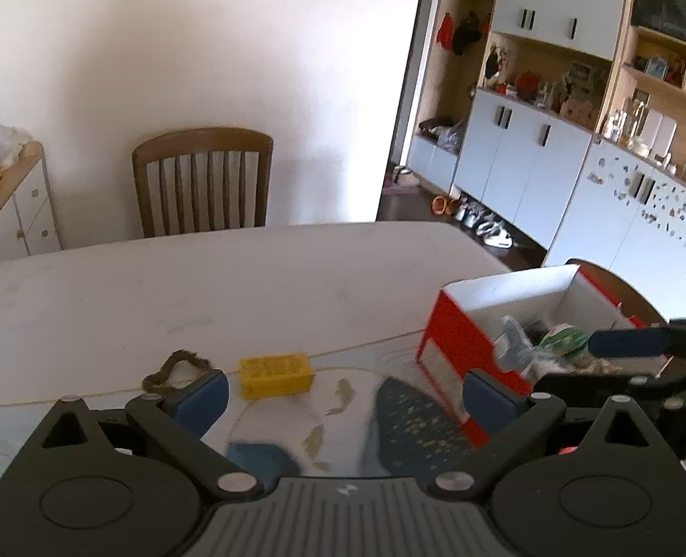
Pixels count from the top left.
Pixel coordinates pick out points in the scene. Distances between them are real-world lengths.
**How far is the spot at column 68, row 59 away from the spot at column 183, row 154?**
~0.53 meters

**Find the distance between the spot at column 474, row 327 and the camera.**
Somewhere near 0.34 meters.

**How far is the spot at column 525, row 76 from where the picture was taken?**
Close to 2.22 meters.

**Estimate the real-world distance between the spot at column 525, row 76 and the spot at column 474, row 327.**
Best guess: 2.74 meters.

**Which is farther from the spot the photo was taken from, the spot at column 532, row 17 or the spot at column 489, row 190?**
The spot at column 489, row 190 sits farther back.

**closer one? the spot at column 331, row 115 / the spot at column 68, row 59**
The spot at column 68, row 59 is closer to the camera.

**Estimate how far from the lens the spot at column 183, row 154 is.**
Maybe 1.03 meters.

